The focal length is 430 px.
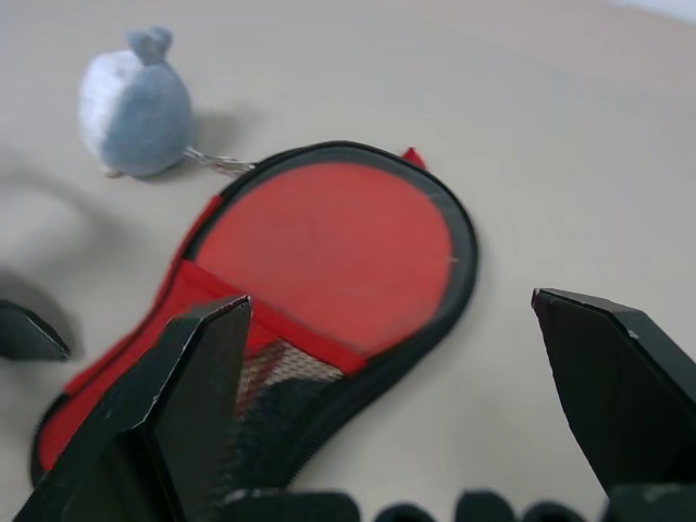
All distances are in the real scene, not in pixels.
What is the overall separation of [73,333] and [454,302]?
8.35 inches

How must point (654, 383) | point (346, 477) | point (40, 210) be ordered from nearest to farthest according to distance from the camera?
point (654, 383) < point (346, 477) < point (40, 210)

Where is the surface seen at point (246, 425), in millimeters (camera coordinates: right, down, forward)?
(-44, 76, 197)

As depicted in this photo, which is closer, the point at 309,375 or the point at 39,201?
the point at 309,375

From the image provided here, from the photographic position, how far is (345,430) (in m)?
0.214

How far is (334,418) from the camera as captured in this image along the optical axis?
20.0cm

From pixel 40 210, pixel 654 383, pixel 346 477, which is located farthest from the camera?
pixel 40 210

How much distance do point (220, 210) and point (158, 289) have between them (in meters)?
0.062

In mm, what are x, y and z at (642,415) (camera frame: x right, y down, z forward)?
(46, 24, 66)

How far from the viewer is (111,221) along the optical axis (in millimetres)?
284

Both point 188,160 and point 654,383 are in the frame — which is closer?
point 654,383

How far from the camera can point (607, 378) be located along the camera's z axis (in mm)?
74

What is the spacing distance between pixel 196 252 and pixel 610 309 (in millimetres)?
220

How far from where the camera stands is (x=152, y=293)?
25.4 centimetres

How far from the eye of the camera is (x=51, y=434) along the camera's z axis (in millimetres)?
195

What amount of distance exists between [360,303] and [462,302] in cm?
5.6

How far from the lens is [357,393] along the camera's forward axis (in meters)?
0.208

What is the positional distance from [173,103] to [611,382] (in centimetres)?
28.0

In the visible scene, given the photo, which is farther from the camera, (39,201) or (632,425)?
(39,201)

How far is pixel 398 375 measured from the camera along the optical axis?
0.218 m

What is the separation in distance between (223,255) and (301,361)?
0.082 metres

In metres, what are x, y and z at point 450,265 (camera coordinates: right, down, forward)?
(0.063, 0.003, 0.249)

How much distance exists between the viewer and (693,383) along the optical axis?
0.199ft
